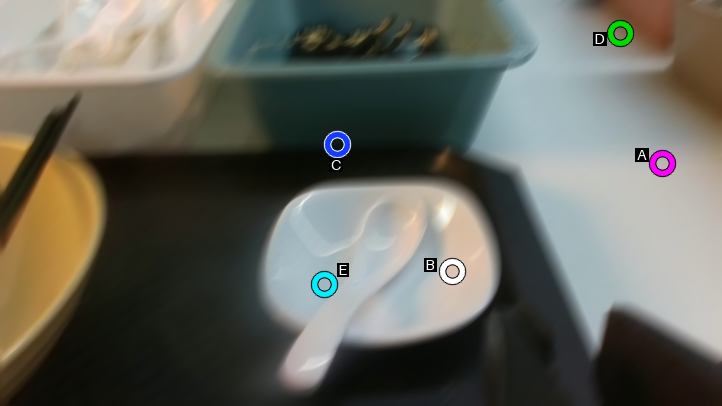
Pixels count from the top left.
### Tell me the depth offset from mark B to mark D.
33.4 cm

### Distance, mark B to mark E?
7.3 cm

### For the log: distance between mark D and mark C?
41.3 cm

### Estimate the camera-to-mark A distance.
41.6 cm

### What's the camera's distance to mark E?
29.2 cm

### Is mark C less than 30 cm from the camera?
no

